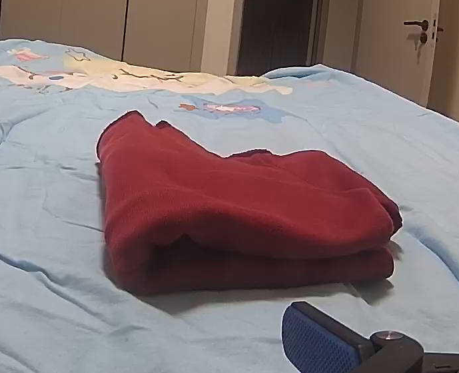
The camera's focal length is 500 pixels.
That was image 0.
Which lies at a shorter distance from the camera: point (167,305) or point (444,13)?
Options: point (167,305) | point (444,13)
point (167,305)
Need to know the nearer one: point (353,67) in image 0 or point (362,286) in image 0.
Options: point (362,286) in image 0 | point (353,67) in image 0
point (362,286) in image 0
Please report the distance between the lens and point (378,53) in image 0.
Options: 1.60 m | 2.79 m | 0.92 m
2.79 m
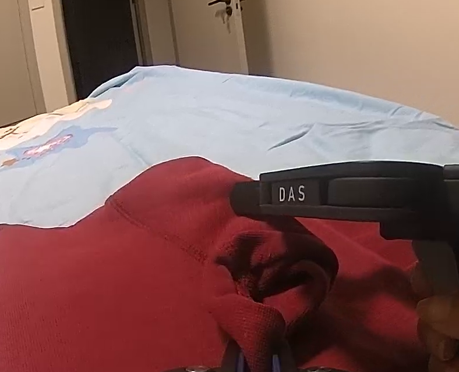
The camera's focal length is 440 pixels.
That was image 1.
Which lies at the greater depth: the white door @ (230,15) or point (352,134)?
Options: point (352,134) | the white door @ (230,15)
the white door @ (230,15)
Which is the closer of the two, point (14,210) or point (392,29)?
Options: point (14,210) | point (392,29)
point (14,210)
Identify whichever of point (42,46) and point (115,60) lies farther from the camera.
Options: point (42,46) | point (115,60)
point (115,60)
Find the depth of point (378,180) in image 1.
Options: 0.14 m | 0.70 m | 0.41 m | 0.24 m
0.14 m
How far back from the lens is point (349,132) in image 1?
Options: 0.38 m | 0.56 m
0.56 m
